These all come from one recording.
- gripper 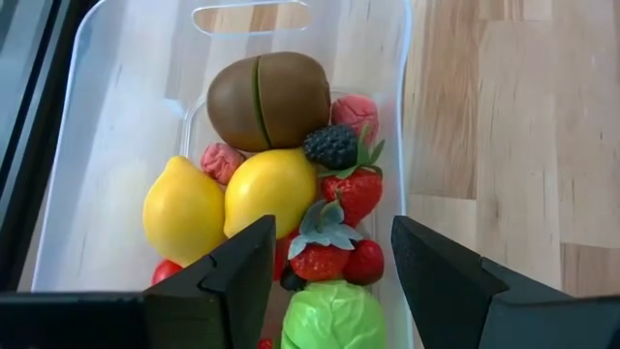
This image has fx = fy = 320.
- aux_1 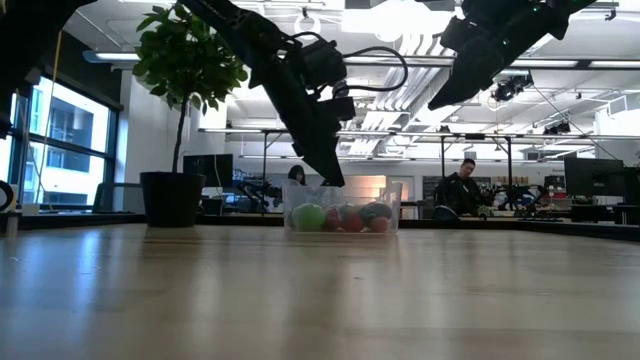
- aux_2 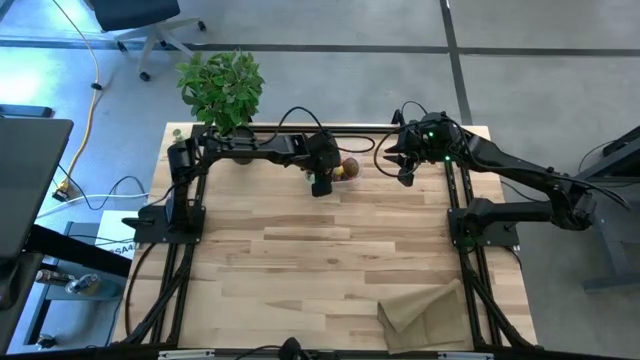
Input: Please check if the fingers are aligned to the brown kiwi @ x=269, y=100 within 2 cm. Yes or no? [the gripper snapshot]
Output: No
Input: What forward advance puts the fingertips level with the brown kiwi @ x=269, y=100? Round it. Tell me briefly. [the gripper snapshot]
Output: About 5 cm.
